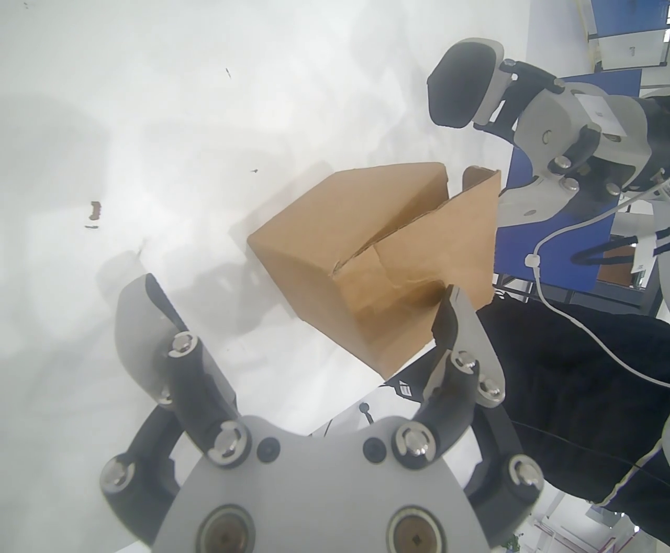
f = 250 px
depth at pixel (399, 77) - 19.0cm.
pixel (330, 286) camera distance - 9.8cm.
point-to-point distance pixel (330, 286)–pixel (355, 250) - 1.7cm.
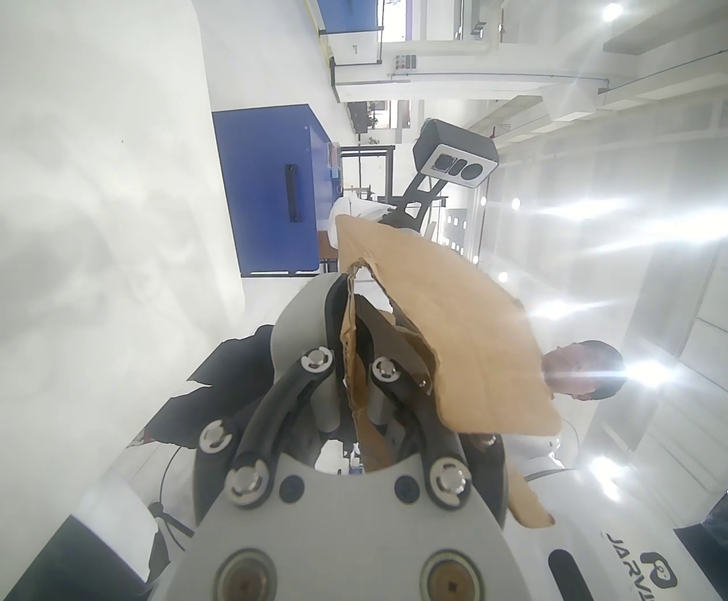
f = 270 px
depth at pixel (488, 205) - 654.9cm.
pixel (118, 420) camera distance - 29.9cm.
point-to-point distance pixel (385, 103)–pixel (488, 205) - 341.1cm.
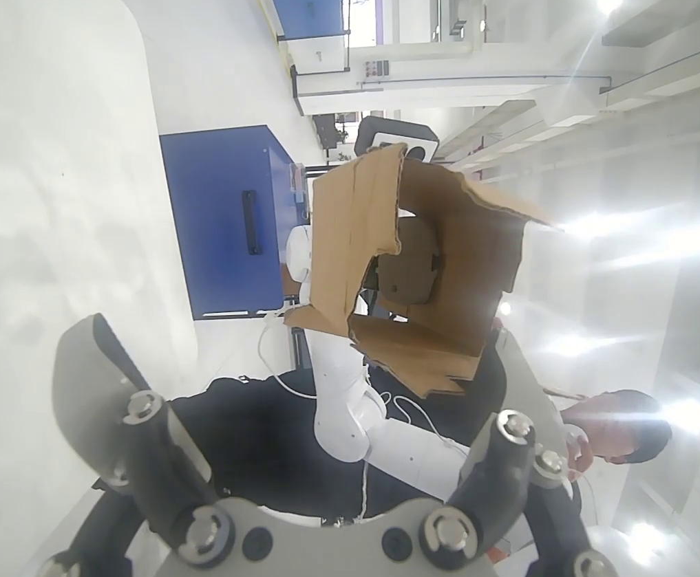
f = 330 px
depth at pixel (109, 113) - 42.2cm.
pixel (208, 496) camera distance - 6.5cm.
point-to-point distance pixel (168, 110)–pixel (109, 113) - 177.6cm.
